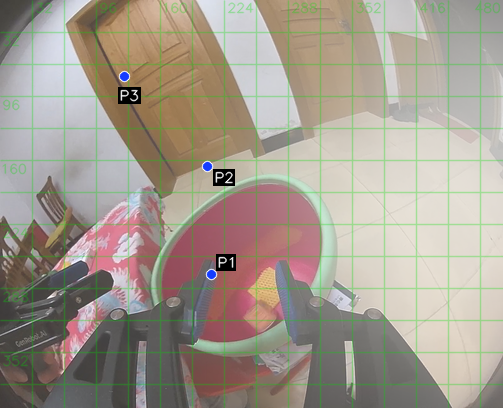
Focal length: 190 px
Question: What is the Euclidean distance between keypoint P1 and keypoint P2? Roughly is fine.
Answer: 1.75 metres

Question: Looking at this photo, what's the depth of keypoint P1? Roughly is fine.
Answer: 0.11 metres

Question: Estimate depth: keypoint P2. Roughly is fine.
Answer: 1.75 metres

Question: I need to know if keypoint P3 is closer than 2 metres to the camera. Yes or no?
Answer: yes

